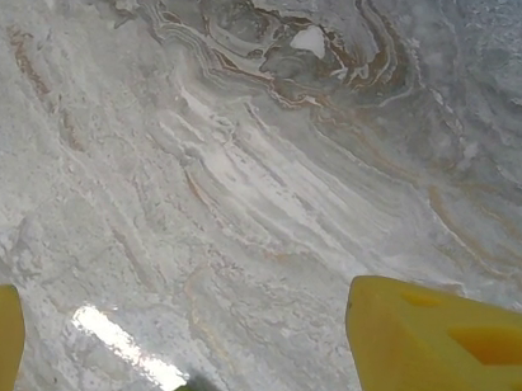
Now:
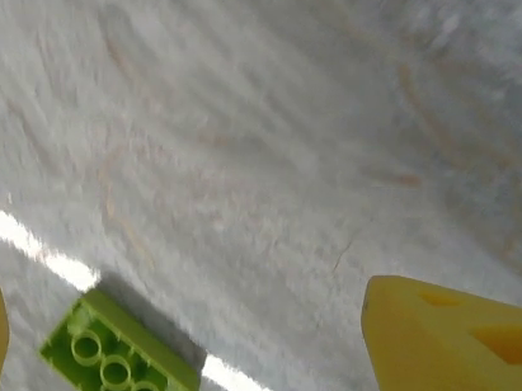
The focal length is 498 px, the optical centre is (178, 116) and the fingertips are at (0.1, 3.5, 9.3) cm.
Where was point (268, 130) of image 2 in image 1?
[321, 247]
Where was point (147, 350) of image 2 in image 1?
out of view
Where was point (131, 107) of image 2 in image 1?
[208, 231]
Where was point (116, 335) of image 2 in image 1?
out of view
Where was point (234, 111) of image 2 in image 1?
[291, 232]
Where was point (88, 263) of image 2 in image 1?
[178, 365]
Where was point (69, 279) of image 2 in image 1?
[163, 379]
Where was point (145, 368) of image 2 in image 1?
out of view
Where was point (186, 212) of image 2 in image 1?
[257, 320]
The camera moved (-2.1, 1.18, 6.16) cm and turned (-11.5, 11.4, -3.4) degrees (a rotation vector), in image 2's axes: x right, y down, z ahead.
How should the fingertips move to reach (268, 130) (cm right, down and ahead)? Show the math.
Same point in image 1: (321, 247)
Lens distortion: small
Corrected for the turn = (321, 247) rotated by (11.5, -11.4, 3.4) degrees = (211, 146)
Disparity in x = 211 − 268 = -57 px
Pixels from centre = 211 − 178 = 33 px
Depth = (focal length × move right − pixels from centre × move ahead) / disparity = (498 × (-2.1) − 33 × 6.16) / (-57) = (-1045.8 − 203.28) / (-57) = -1249.08 / (-57) = 21.9 cm
Right of the camera = (x − centre x) × depth / focal length = (268 − 178) × 21.9 / 498 = 4.0 cm
Down from the camera = (y − centre y) × depth / focal length = (130 − 116) × 21.9 / 498 = 0.6 cm
From the fingertips = (right, down, depth) − fingertips = (4.0, 0.6, 21.9) − (0.1, 3.5, 9.3) = (3.9, -2.9, 12.6) cm
Is that point where the fingertips would close? no
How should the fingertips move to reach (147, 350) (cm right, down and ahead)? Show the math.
Same point in image 1: out of view, so can't triangulate
Depth by eye ≈ 20.5 cm
Right of the camera = (x − centre x) × depth / focal length = (147 − 178) × 20.5 / 498 = -1.3 cm
Down from the camera = (y − centre y) × depth / focal length = (350 − 116) × 20.5 / 498 = 9.6 cm
From the fingertips = (right, down, depth) − fingertips = (-1.3, 9.6, 20.5) − (0.1, 3.5, 9.3) = (-1.4, 6.1, 11.2) cm
Is that point where the fingertips would close? no
